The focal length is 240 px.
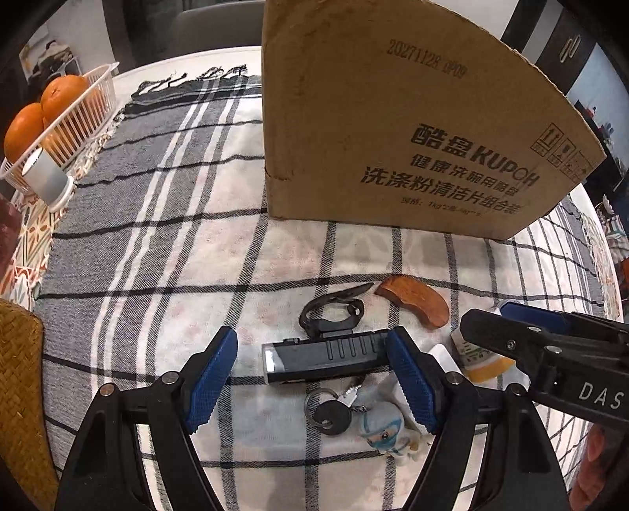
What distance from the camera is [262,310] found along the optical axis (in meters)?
0.14

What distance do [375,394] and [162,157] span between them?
267 millimetres

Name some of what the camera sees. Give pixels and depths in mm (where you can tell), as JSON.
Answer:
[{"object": "tall cardboard box", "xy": [393, 118], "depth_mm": 84}, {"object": "jar", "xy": [479, 361], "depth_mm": 118}, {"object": "grey cup", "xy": [45, 177]}, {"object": "figure keychain", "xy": [334, 416], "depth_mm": 120}, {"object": "black bike light", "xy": [326, 353], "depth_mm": 115}]

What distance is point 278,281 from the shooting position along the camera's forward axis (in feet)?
0.50

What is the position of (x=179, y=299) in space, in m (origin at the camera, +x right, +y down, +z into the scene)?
(-0.087, 0.021, 0.141)

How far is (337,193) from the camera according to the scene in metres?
0.14

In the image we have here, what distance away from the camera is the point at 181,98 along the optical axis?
22.6cm

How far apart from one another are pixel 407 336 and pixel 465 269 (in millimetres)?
113

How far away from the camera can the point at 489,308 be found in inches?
6.27

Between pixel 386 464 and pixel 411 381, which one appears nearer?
pixel 411 381

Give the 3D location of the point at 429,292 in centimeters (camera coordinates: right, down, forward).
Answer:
(7.9, 1.7, 15.0)

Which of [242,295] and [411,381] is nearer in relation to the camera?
[411,381]

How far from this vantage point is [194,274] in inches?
5.82

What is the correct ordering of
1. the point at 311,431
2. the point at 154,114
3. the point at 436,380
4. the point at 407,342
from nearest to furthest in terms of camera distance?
the point at 436,380 → the point at 407,342 → the point at 311,431 → the point at 154,114

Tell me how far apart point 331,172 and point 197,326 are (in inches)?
4.73

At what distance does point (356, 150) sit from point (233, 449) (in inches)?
7.07

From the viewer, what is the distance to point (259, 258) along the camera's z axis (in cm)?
15.7

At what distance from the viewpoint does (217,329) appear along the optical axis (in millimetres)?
137
